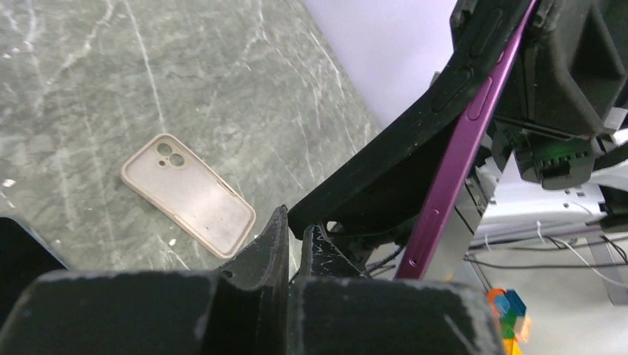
### Check the length of the beige case.
0.154 m.

### how far apart the beige case at (166, 174) and the purple-edged phone at (456, 162)
0.336 m.

### How far is the beige case from where the picture was taken?
0.355 m.

